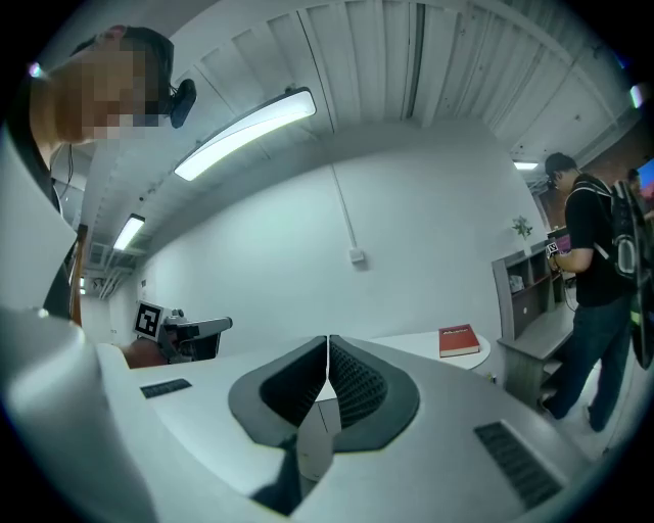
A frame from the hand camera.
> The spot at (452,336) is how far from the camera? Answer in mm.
547mm
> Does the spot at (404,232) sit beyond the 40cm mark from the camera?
yes
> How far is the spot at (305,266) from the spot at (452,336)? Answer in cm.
99.5cm
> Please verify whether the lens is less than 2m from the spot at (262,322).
yes
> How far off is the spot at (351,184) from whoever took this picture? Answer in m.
1.148m
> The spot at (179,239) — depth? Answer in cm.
166.5cm
